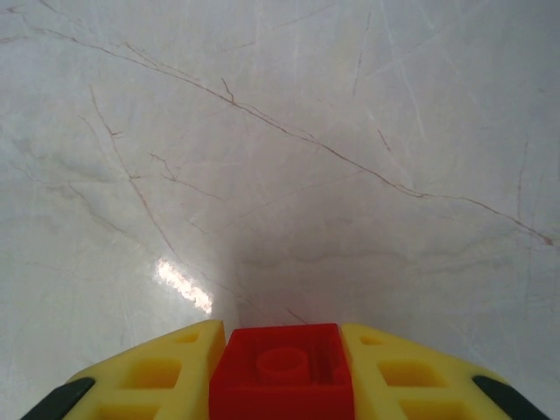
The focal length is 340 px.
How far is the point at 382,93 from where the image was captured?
94 millimetres

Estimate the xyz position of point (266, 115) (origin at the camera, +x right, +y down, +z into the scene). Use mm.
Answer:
(-3, -28, 99)

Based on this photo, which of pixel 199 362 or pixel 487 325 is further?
pixel 487 325

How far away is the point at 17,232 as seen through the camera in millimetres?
114

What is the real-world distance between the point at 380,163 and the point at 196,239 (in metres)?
0.059

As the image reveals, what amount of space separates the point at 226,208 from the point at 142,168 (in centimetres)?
2.9

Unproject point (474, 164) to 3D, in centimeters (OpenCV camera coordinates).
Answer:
(5.4, -1.3, 9.3)

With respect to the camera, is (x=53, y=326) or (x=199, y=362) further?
(x=53, y=326)

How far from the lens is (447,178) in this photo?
95 mm

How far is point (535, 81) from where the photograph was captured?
0.293ft

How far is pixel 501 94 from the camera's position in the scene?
9.1cm

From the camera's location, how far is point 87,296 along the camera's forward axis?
0.371 feet

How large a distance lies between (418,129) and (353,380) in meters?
0.067

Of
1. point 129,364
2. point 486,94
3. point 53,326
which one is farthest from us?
point 53,326

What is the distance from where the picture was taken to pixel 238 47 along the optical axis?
9.8cm

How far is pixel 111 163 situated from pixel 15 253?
0.048 meters

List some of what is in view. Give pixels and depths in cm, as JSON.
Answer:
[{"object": "red lego", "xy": [282, 378], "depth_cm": 7.5}]

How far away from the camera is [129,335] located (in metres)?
0.113
